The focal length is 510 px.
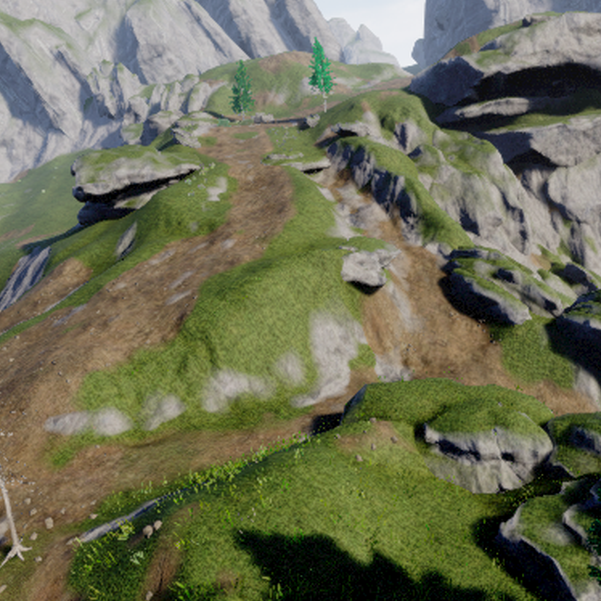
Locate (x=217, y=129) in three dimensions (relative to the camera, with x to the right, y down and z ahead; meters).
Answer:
(-11.71, -24.57, 70.87)

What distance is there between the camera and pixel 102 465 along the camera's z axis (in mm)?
26465

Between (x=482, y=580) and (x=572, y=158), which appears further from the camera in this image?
(x=572, y=158)

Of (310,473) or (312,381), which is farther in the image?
(312,381)

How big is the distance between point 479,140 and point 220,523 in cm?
5571

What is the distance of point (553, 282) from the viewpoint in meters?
53.0

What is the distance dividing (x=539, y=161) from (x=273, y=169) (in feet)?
114

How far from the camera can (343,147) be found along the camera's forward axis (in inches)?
2328

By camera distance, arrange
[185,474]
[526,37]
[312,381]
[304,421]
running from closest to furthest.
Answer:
[185,474], [304,421], [312,381], [526,37]

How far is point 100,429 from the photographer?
93.5ft

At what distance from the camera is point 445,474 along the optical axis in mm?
22926

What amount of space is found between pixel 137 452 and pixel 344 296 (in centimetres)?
1607

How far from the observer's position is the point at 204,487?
20979 mm

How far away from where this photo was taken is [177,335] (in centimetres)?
3289

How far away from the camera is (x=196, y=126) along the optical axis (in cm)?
7022

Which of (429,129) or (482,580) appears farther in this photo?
(429,129)

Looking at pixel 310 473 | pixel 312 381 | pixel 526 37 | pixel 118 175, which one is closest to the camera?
pixel 310 473

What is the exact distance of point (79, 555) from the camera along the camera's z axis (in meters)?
20.5

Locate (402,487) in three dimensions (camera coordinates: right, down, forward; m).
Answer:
(4.16, 7.32, 21.84)

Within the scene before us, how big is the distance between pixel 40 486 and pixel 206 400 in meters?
8.81

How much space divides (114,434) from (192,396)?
4.38m

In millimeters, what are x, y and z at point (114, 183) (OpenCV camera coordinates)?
(-19887, -12813, 55028)

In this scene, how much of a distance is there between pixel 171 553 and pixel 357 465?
25.2ft
